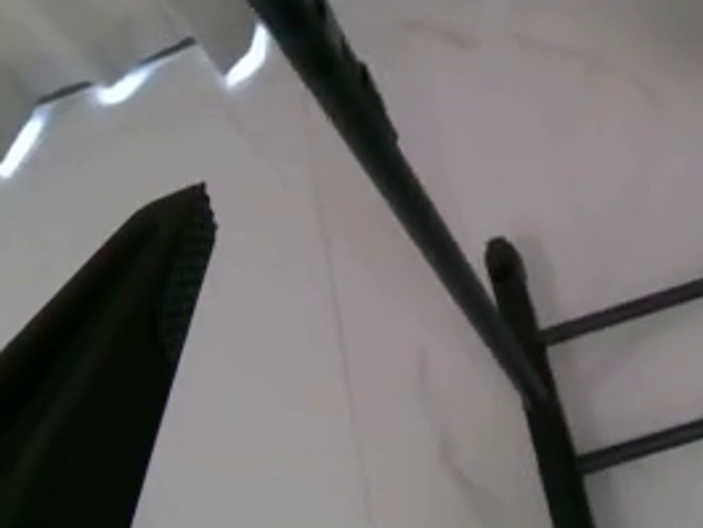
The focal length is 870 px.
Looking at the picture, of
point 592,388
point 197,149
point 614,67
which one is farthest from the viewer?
point 197,149

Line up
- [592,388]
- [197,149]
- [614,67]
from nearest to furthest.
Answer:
[592,388], [614,67], [197,149]

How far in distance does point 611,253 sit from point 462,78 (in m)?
0.341

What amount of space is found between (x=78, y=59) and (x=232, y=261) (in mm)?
443

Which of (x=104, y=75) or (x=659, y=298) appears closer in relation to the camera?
(x=659, y=298)

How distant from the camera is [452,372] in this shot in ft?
3.059

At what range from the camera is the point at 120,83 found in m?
1.368

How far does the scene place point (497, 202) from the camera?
3.337 feet

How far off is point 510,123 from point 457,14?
21.7cm

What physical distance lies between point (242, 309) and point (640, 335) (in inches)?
18.91

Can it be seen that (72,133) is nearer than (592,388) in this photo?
No

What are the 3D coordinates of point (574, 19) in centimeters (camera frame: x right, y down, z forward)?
(29.7, -32.5, 110.6)

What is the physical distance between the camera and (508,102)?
3.557ft

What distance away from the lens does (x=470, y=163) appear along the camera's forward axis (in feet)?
3.479

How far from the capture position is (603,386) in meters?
0.859

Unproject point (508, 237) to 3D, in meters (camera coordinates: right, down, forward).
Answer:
(0.185, -0.031, 0.990)

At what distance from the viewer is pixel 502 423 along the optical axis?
88.2 centimetres

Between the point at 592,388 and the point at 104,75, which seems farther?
the point at 104,75

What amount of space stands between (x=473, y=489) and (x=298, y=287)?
0.339 m

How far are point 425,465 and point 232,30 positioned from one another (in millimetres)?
703

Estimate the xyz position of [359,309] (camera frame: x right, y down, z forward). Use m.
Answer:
(0.014, 0.053, 1.018)

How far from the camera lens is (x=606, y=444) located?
82.9cm

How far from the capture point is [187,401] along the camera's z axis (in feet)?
3.426
